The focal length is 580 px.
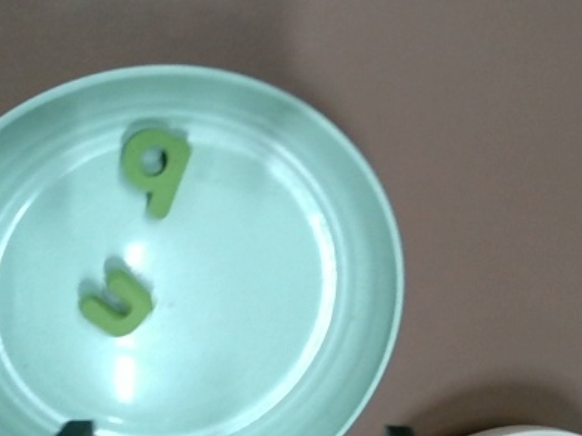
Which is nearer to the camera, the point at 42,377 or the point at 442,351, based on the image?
the point at 42,377

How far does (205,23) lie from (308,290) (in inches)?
4.82

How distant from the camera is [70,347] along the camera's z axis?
235mm

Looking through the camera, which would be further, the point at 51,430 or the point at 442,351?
the point at 442,351

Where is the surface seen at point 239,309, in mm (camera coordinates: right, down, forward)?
(-23, 41, 257)

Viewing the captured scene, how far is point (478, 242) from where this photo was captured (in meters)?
0.297

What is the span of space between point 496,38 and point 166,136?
0.157 metres

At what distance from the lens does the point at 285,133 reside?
0.754 ft

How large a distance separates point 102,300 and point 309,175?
3.90 inches

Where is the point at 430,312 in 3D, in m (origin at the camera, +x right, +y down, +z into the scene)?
(0.072, 0.049, 0.299)

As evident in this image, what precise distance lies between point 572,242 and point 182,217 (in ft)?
0.704

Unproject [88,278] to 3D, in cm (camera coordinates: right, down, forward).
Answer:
(-8.1, 2.4, 22.9)

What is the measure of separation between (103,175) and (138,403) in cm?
10.4

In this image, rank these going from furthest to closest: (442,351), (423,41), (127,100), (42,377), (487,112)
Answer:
(442,351) > (487,112) > (423,41) > (42,377) > (127,100)

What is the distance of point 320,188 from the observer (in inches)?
9.68

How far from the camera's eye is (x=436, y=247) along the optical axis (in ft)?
0.947

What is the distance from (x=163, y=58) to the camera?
0.222 meters

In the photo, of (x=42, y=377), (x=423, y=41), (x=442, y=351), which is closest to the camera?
(x=42, y=377)

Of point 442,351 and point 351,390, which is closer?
point 351,390

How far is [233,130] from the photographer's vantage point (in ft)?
0.751

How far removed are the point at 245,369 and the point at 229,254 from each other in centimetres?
5.8

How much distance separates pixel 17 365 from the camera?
0.749ft

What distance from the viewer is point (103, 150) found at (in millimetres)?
217
